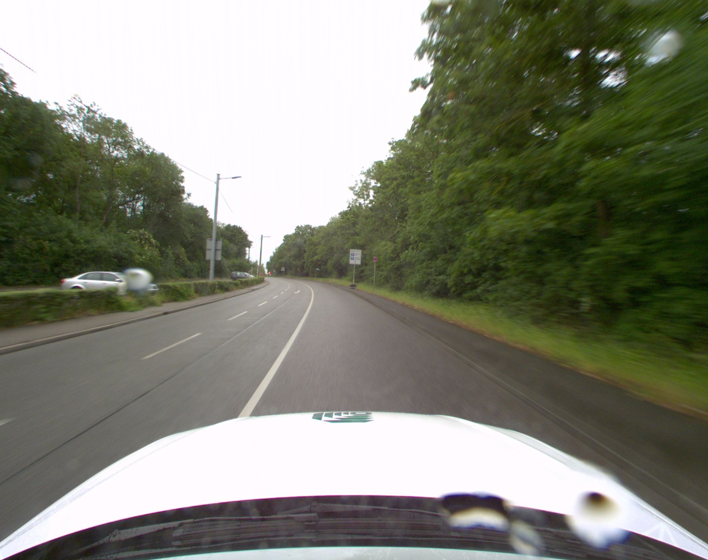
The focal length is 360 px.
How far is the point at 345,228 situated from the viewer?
5376 centimetres

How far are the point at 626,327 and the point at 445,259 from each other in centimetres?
1135

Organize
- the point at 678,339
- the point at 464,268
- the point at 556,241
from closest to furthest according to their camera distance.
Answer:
the point at 678,339 → the point at 556,241 → the point at 464,268

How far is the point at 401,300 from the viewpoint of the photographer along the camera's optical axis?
1905 cm

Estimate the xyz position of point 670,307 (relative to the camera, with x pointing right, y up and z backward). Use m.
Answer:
(5.43, -0.46, -6.56)

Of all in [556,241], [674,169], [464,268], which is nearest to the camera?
[674,169]

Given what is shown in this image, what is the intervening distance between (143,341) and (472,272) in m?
13.4

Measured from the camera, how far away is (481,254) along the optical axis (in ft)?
49.1

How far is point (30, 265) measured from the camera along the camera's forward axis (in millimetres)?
28682

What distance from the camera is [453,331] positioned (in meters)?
9.22

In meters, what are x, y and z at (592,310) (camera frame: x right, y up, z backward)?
(5.97, -0.74, -9.50)

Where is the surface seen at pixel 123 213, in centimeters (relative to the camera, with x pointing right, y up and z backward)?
(-3527, 1007, -5367)

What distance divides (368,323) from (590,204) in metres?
6.84

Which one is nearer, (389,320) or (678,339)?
(678,339)

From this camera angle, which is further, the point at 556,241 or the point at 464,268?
the point at 464,268

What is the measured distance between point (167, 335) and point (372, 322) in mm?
6099

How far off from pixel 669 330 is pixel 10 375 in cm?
1107

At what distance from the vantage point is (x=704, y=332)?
6649mm

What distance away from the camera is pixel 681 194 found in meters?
5.76

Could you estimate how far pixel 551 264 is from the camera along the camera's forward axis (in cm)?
1013

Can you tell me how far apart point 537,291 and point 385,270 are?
75.9ft

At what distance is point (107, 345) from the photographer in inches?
313

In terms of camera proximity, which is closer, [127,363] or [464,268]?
[127,363]
